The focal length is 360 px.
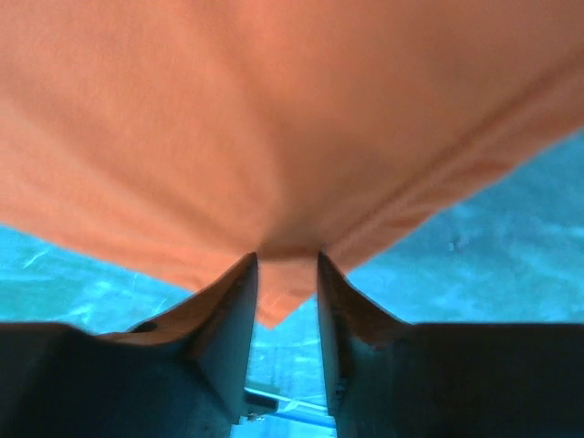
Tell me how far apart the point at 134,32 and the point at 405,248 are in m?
0.122

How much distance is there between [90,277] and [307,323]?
12.5 cm

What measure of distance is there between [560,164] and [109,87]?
13.7cm

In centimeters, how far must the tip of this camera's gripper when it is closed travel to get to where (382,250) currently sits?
4.1

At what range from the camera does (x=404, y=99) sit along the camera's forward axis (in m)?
0.097

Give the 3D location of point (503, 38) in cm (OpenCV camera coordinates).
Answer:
(4.8, -4.2, 8.3)

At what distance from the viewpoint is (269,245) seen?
0.515ft

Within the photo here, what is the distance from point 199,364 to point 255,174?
0.229 feet

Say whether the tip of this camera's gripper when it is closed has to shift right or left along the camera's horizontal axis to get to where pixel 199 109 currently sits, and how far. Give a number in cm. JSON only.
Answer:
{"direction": "left", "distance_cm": 2.4}

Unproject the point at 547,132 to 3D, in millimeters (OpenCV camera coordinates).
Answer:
(71, -24, 102)

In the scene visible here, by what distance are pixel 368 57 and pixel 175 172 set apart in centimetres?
7.5

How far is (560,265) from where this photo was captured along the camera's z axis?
0.152 meters

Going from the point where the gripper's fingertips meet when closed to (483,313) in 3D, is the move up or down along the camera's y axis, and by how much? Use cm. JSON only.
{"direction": "down", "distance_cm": 3.4}

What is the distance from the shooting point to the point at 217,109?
4.08 inches

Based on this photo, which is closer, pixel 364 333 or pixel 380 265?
pixel 364 333

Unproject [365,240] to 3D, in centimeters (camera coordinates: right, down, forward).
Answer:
(2.7, 1.0, 14.9)

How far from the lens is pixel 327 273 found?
119 mm

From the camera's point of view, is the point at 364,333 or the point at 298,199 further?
the point at 298,199

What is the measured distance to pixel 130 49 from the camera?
0.091 m

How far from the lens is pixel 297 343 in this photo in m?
0.249

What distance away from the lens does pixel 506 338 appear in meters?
0.033

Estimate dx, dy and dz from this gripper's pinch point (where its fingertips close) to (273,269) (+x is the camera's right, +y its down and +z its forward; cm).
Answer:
(-0.7, 0.6, 2.2)

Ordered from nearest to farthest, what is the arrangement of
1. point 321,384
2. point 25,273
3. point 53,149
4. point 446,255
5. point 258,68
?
point 258,68 < point 53,149 < point 446,255 < point 25,273 < point 321,384

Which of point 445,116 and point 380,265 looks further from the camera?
point 380,265

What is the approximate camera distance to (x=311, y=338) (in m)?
0.238

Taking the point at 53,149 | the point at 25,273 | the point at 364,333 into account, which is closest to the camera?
the point at 364,333

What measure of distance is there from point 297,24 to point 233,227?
0.282 feet
